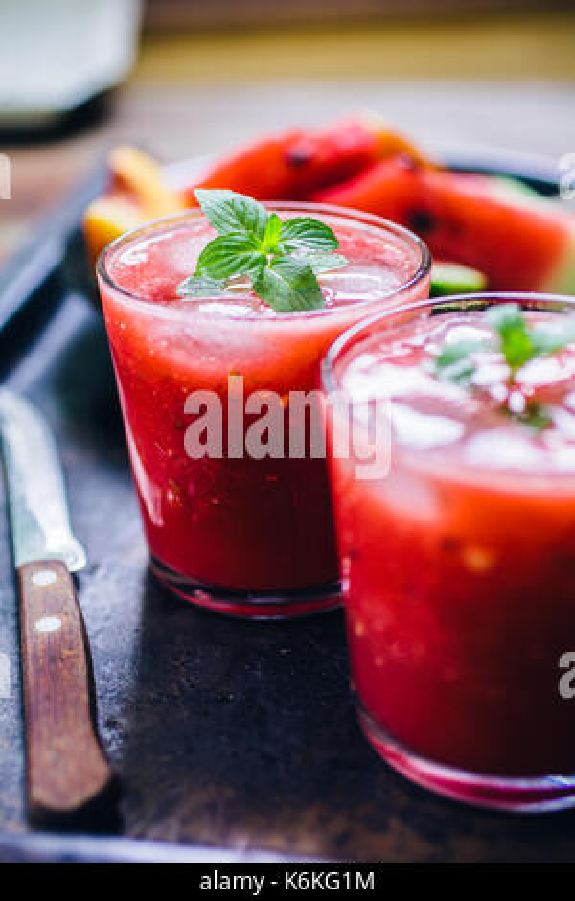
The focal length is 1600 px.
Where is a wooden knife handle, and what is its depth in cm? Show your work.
Pixel: (60, 702)
Edge pixels: (45, 562), (73, 827)
Apparent size = sqrt((73 - 45)^2 + (827 - 562)^2) = 266 px
True size ≈ 6.2 cm
Depth = focal length * true size / apparent size = 1600 * 6.2 / 266 = 37.3 cm
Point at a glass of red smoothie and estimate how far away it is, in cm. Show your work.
Pixel: (252, 349)
Edge pixels: (221, 610), (275, 204)
Apparent size = sqrt((275 - 221)^2 + (610 - 204)^2) = 410 px
True size ≈ 10.5 cm
Depth = focal length * true size / apparent size = 1600 * 10.5 / 410 = 41.0 cm
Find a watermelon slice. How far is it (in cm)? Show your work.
Pixel: (305, 160)
Edge pixels: (188, 188), (405, 138)
Apparent size = sqrt((405 - 188)^2 + (188 - 138)^2) = 223 px
True size ≈ 8.2 cm
Depth = focal length * true size / apparent size = 1600 * 8.2 / 223 = 58.8 cm
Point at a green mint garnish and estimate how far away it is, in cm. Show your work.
Pixel: (263, 254)
Edge pixels: (209, 242), (344, 265)
Apparent size = sqrt((344 - 209)^2 + (265 - 242)^2) = 137 px
True size ≈ 3.4 cm
Depth = focal length * true size / apparent size = 1600 * 3.4 / 137 = 39.7 cm
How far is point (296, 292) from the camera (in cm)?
39.1
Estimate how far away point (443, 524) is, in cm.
33.4
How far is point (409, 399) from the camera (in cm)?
34.9
